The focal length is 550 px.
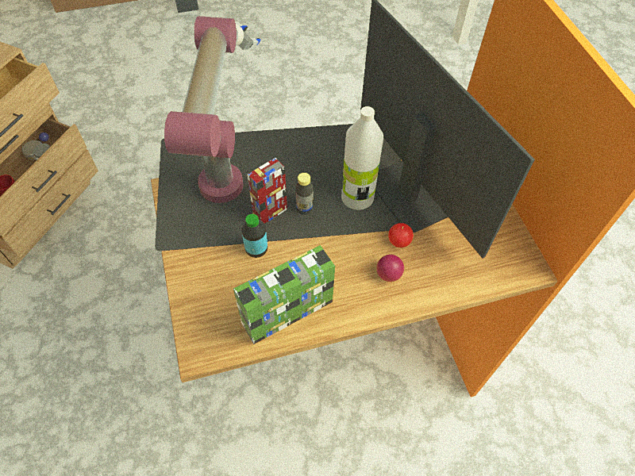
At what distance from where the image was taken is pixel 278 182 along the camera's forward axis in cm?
134.6

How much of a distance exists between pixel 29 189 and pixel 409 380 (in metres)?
1.650

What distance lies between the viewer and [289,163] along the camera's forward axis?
1.554 metres

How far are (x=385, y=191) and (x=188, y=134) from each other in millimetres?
573

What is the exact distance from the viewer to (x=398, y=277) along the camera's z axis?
4.301 ft

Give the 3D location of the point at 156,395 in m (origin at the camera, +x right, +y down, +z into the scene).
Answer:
(-0.610, 0.598, 2.093)

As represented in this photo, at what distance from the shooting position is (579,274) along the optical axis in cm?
240.5

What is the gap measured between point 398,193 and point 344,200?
0.149 metres

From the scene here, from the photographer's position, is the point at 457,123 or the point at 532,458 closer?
the point at 457,123

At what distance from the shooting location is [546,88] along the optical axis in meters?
1.231

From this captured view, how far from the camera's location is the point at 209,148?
3.805 ft

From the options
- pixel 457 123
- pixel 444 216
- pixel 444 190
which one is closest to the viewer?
pixel 457 123

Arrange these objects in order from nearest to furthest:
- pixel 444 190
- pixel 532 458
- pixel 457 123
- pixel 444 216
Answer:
pixel 457 123 → pixel 444 190 → pixel 444 216 → pixel 532 458

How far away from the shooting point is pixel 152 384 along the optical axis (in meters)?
2.117

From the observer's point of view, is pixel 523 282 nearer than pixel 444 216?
Yes

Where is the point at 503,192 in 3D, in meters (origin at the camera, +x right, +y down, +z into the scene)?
(0.379, -0.093, 1.125)

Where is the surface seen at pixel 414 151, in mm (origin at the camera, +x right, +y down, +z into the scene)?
(234, -210, 1331)

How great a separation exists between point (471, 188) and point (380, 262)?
10.62 inches

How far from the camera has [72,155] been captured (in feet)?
7.518

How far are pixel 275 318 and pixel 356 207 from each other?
408 millimetres

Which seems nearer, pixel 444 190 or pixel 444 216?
pixel 444 190

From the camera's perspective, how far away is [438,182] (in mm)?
1343

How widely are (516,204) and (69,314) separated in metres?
1.794
